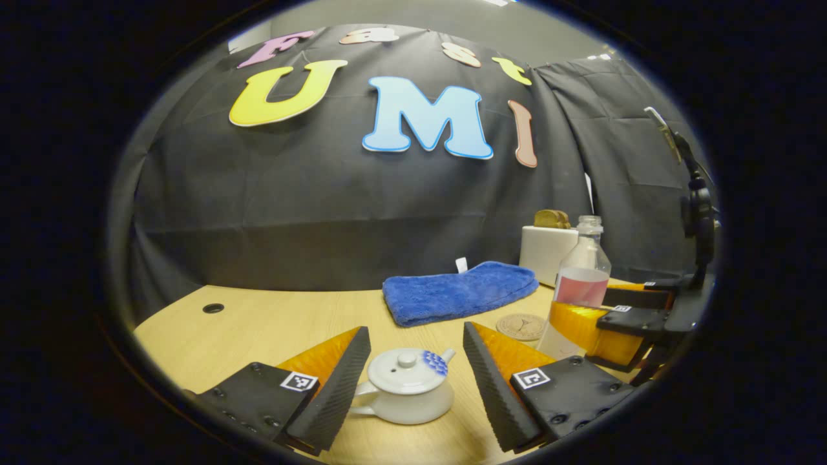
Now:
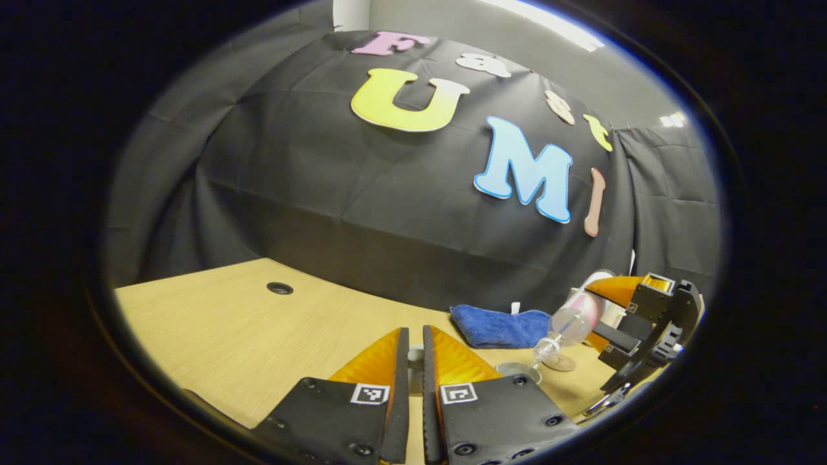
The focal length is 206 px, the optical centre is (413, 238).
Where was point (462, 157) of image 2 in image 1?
[347, 125]
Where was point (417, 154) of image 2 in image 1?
[299, 137]
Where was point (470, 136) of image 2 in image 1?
[353, 103]
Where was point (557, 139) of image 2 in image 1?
[459, 81]
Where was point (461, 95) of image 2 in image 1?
[338, 69]
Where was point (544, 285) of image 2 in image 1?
[489, 230]
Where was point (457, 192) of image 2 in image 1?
[348, 160]
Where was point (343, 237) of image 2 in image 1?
[252, 242]
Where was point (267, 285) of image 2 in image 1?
[203, 309]
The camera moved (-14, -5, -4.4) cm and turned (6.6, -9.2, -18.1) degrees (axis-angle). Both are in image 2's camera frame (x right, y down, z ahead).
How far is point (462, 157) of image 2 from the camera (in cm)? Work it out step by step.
In image 1: (347, 125)
Lens distortion: too large to triangulate
Estimated depth ≈ 52.9 cm
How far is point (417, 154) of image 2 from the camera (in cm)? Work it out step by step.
In image 1: (299, 137)
Lens distortion: too large to triangulate
Estimated depth ≈ 51.0 cm
